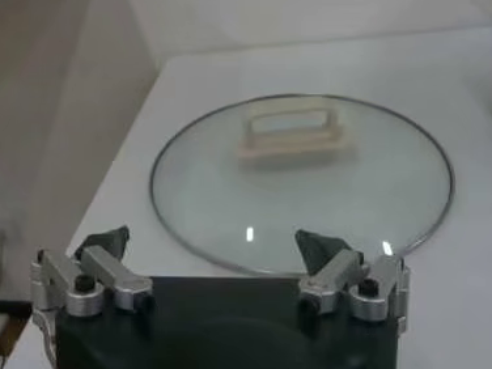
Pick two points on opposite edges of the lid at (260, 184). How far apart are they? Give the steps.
True size ≈ 27.2 cm
Endpoints: (151, 184), (453, 184)
Size in pixels = 453 - 151 = 302 px
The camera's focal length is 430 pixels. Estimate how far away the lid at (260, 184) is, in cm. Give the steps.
Depth = focal length * true size / size in pixels = 430 * 27.2 / 302 = 38.7 cm
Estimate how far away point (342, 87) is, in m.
0.540
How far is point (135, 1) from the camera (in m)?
0.687
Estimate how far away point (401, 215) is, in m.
0.345
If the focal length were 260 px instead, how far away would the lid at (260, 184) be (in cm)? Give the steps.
Depth = focal length * true size / size in pixels = 260 * 27.2 / 302 = 23.4 cm
